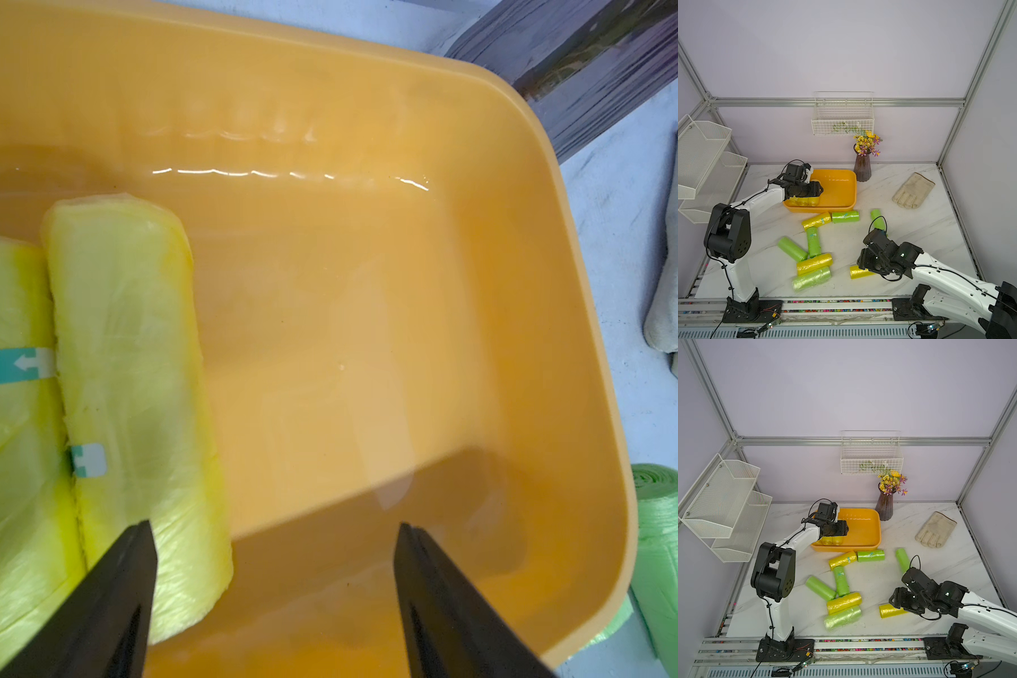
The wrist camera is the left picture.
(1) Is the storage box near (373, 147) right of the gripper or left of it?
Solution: right
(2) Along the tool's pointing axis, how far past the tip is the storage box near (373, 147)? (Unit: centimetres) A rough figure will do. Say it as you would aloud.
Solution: seventeen centimetres
